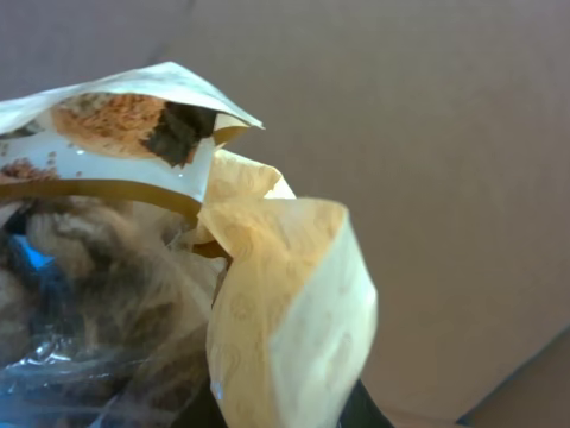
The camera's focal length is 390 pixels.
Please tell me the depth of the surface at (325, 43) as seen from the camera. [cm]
24.5cm
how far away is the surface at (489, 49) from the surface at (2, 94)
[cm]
32.2cm
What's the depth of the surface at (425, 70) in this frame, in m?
0.280m
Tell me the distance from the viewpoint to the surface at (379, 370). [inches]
18.2in
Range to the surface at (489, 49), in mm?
289mm
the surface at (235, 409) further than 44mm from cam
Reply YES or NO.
YES
